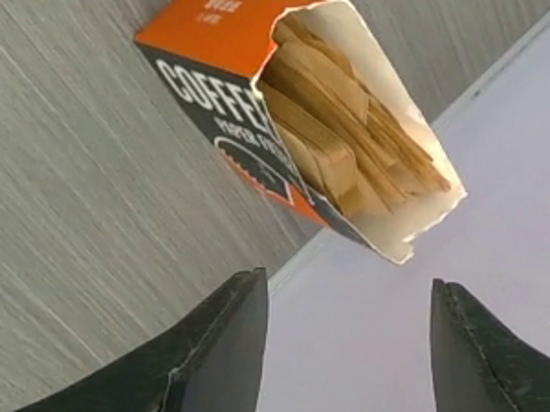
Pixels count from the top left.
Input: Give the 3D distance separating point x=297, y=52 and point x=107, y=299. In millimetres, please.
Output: 192 mm
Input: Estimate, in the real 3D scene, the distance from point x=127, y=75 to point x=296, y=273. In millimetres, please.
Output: 188 mm
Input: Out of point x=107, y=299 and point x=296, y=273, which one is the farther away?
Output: point x=296, y=273
